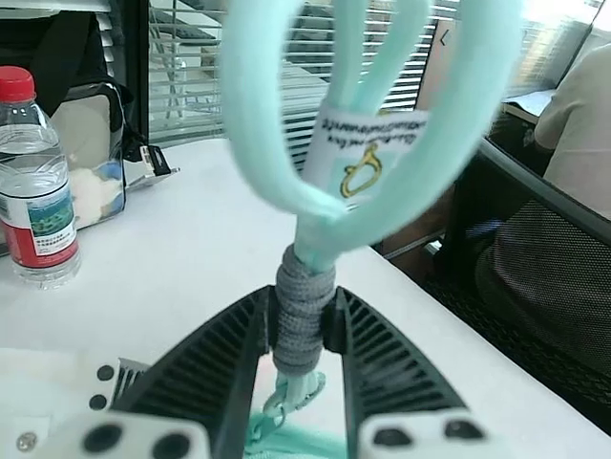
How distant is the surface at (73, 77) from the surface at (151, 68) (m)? 0.269
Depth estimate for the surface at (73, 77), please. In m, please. 0.431
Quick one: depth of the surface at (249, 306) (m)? 0.122
